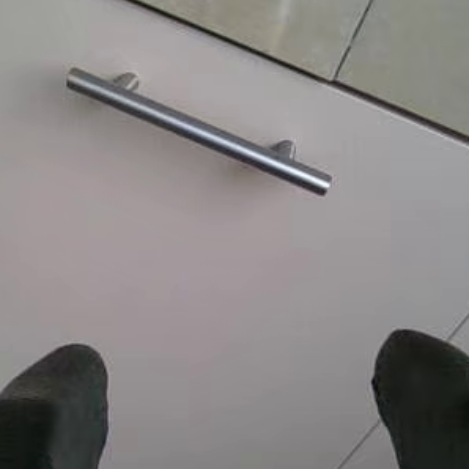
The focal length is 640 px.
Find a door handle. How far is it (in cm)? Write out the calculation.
Pixel: (197, 131)
Endpoints: (71, 68), (331, 180)
Size in pixels = √((331 − 71)² + (180 − 68)²) = 283 px
Actual size ≈ 14.8 cm
Depth = focal length × actual size ÷ size in pixels = 640 × 14.8 ÷ 283 = 33.5 cm
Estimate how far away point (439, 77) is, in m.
0.316
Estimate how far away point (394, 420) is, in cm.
9.9
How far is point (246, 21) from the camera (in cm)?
31.8
